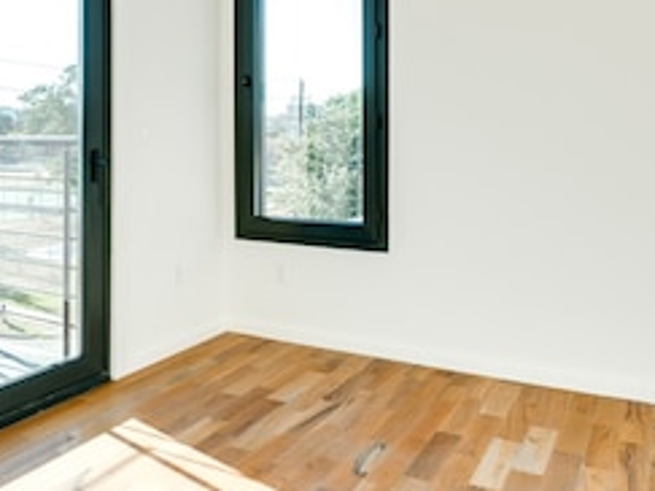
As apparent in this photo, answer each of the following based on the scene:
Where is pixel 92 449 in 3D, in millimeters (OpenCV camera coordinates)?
(-896, 740, 2682)

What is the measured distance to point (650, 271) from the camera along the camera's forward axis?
309 centimetres

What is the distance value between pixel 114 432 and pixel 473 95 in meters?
2.21

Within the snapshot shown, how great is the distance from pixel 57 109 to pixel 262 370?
1.62 meters

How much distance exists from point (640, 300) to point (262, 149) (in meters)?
2.11

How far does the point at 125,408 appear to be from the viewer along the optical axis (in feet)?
10.0

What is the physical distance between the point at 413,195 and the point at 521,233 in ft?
1.86

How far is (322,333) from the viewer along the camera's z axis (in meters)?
3.92

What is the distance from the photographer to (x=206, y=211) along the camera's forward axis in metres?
3.99

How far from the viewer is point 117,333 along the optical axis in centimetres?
339

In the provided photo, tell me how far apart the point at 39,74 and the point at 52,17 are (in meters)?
0.27

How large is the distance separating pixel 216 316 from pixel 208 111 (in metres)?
1.22

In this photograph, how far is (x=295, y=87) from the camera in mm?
3776

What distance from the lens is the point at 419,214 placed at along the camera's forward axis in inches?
140

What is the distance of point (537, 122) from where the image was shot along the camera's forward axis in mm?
3188

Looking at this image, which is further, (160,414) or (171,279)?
(171,279)

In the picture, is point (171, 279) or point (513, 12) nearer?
point (513, 12)

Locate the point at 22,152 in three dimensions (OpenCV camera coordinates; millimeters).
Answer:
(-1315, -416, 2836)

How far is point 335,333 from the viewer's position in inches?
153

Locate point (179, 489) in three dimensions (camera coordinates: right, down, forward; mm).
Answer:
(-503, 785, 2397)

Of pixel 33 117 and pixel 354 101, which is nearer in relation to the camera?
pixel 33 117
